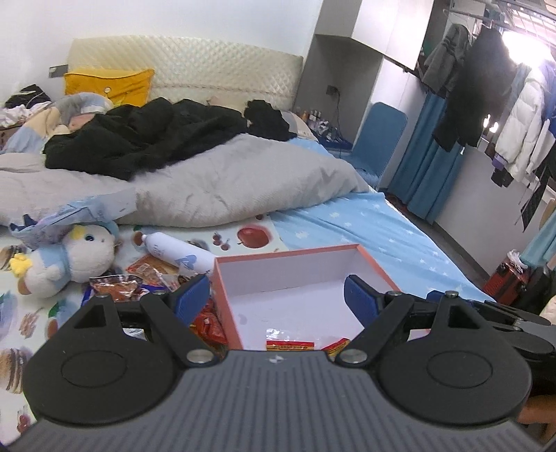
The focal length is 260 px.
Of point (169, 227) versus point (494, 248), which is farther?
point (494, 248)

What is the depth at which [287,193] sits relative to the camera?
779 millimetres

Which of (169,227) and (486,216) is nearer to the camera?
(169,227)

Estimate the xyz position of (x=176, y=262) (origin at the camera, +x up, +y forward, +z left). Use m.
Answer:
(-0.095, 0.526, 0.218)

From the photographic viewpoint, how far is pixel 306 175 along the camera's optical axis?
33.28 inches

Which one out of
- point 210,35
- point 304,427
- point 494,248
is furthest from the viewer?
point 494,248

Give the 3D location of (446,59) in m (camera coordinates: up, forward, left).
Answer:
(0.971, 1.118, -1.031)

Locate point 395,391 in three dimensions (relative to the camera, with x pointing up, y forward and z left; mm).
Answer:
(-39, 45, -27)

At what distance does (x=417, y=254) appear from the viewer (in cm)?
82.2

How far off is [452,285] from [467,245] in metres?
1.747

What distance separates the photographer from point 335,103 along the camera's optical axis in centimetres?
212.0

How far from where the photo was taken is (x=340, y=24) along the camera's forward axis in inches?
57.73

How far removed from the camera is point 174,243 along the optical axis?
1.771 ft

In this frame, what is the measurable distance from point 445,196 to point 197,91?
232.4 centimetres

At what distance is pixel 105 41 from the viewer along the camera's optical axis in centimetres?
116.2

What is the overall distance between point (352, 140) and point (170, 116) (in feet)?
5.229

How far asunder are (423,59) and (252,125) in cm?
168.3

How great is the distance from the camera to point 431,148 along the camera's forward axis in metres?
2.084

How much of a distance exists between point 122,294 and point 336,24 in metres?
2.044

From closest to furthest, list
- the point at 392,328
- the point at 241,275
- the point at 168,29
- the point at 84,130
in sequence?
the point at 392,328 < the point at 241,275 < the point at 84,130 < the point at 168,29

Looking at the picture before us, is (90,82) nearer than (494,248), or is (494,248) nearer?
(90,82)

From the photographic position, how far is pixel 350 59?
187.4 centimetres

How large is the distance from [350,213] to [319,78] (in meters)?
1.596
